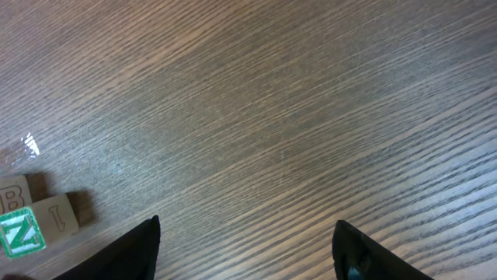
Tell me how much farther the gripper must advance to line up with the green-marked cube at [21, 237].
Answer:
1.9 in
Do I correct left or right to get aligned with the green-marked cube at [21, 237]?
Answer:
Left
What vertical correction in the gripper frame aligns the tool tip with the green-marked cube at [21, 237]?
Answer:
2.1 in down
